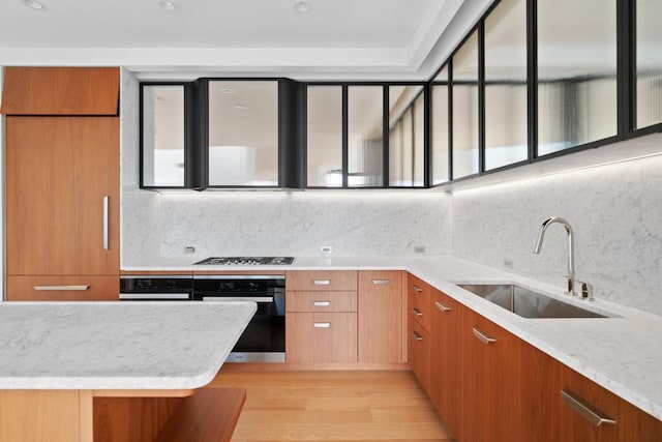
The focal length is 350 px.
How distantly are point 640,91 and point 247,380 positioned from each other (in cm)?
280

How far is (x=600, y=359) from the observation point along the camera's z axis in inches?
36.4

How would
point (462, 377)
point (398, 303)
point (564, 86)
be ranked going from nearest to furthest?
point (564, 86), point (462, 377), point (398, 303)

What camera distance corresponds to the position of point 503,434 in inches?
52.1

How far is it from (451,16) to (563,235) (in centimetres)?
143

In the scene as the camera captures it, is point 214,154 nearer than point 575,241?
No

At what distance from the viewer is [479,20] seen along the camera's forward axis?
2.04 meters

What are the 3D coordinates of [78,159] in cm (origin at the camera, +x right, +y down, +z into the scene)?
(-200, -48, 275)

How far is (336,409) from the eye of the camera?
2.30 metres

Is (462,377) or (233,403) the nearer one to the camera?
(233,403)

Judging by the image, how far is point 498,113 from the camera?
1.88 m

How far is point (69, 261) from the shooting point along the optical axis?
2764 mm

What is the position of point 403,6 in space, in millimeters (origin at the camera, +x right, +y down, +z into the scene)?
(476, -1397, 2271)

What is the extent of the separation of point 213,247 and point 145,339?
243 cm

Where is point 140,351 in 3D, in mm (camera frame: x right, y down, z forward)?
(-508, 347, 926)

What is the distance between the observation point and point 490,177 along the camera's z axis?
2.14m

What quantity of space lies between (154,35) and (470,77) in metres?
2.29

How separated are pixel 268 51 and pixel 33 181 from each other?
2117 mm

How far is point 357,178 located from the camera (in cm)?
306

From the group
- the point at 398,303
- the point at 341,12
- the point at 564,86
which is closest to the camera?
the point at 564,86

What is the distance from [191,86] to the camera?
9.87ft

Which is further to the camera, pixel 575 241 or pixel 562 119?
pixel 575 241

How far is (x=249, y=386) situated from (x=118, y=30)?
9.15ft
